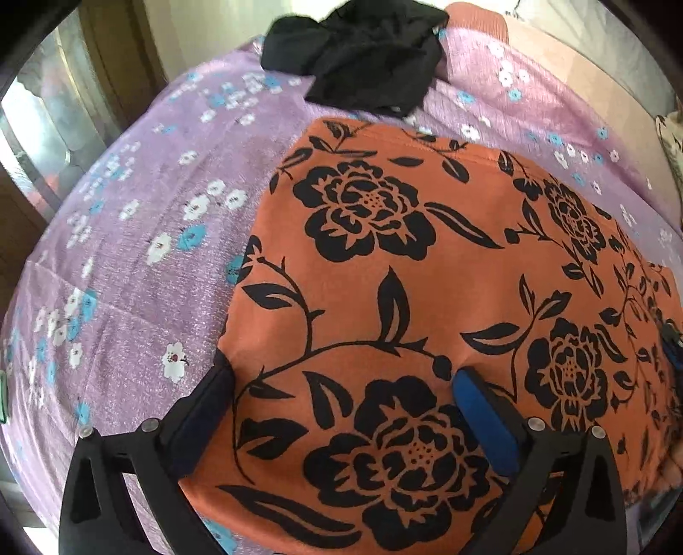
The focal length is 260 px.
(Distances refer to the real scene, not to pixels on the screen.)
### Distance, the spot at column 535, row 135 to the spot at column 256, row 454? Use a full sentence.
The distance from the spot at column 535, row 135 to the spot at column 256, row 454 is 420 mm.

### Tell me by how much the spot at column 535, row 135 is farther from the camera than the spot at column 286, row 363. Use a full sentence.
Compared with the spot at column 286, row 363, the spot at column 535, row 135 is farther from the lens by 127 mm.

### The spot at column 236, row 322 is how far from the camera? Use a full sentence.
In this image, the depth of the spot at column 236, row 322 is roughly 107 mm.

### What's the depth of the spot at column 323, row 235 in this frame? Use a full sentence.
The camera depth at the spot at column 323, row 235 is 123 mm.

